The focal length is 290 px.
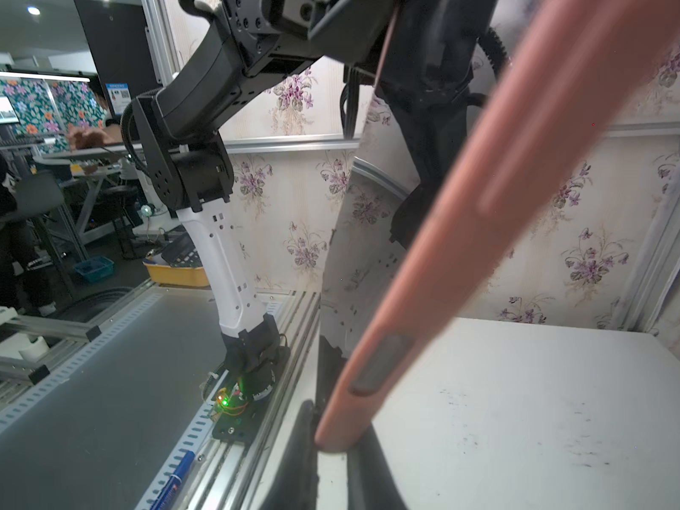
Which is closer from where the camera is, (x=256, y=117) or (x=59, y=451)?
(x=59, y=451)

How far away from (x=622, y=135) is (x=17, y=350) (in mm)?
1328

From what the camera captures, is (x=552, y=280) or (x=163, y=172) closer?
(x=163, y=172)

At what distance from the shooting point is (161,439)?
0.456 metres

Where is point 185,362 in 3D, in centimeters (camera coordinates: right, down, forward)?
(-33.3, 21.6, 60.1)

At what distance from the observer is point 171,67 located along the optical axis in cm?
60.7

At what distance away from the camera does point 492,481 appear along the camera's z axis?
399 mm

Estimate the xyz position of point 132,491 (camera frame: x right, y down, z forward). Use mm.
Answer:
(-296, 313, 394)

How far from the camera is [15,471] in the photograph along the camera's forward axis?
420 mm

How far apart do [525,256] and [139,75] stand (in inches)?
40.34

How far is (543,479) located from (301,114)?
28.28 inches

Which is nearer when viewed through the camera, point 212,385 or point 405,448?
point 405,448

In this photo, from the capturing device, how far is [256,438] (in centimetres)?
45.7

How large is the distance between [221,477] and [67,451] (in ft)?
0.888

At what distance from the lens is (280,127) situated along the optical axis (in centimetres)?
64.9

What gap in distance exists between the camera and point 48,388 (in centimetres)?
55.1

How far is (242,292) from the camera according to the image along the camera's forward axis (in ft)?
1.467
